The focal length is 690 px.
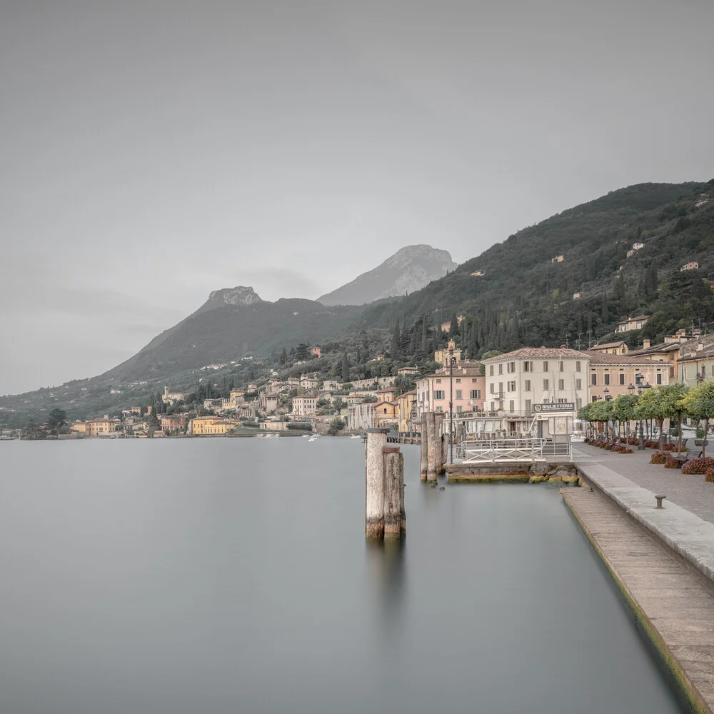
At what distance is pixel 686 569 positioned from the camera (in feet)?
40.5

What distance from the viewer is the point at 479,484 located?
35562mm

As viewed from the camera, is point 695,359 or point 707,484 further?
point 695,359

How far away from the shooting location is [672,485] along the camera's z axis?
2216cm

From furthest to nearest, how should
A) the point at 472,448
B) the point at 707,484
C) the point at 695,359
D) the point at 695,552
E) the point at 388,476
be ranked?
the point at 695,359, the point at 472,448, the point at 707,484, the point at 388,476, the point at 695,552

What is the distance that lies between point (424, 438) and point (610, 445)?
13.8 metres

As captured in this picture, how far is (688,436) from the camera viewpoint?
55719mm

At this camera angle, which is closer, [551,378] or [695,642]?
[695,642]

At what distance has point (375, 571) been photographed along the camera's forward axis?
18.4 m

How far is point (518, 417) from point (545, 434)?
3296 mm

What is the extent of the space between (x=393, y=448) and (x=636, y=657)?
861cm

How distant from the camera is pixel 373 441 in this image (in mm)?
18297

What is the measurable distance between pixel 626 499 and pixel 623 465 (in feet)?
43.7

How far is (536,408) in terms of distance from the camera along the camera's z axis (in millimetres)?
41094

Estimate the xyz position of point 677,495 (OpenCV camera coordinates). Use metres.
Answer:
(9.04, 3.92, 19.58)

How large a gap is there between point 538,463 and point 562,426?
30945 millimetres

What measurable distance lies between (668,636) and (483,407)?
70892mm

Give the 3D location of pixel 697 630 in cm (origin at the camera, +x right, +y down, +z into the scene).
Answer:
(468, 377, 954)

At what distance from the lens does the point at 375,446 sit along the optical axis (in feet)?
59.7

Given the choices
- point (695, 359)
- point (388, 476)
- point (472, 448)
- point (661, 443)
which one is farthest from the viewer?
point (695, 359)

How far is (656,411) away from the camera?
3484 centimetres

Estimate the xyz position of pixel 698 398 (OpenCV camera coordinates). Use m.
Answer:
(13.29, 1.63, 26.97)

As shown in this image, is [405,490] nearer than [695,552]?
No
